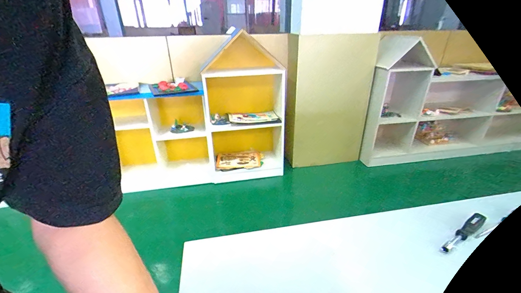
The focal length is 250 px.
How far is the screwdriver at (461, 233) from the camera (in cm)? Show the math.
Edges: (444, 253), (482, 214)
Physical size across the line of sight ≈ 11.6 cm
Size in the image = √((482 - 444)² + (253 - 214)²) = 54 px
Depth = focal length · physical size / size in the image = 250 · 11.6 / 54 = 53.7 cm
